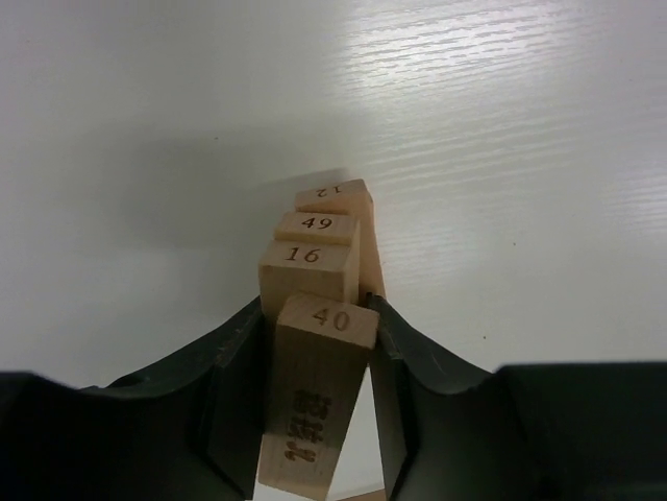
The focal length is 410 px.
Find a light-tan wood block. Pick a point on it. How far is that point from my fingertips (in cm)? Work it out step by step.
Where the fingertips would meet: pixel (318, 302), depth ≈ 14.9 cm
Light-tan wood block: pixel (299, 227), depth ≈ 12.2 cm
Ahead = object depth − fingertip depth = 12.2 − 14.9 = -2.7 cm
Right of the fingertips ≈ -0.5 cm
Down from the fingertips ≈ -2.6 cm
Total distance = √(ahead² + right² + down²) = √((-2.7)² + (-0.5)² + (-2.6)²) = 3.8 cm
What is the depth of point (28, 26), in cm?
12.9
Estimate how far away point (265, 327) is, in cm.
12.1
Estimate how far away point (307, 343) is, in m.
0.102
